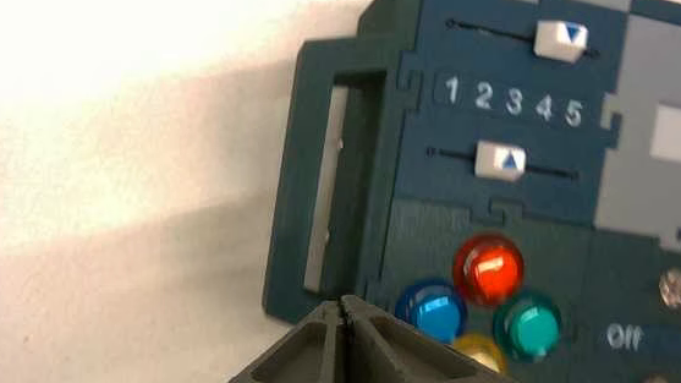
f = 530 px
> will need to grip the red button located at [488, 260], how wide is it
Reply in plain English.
Best guess: 3.0 centimetres.
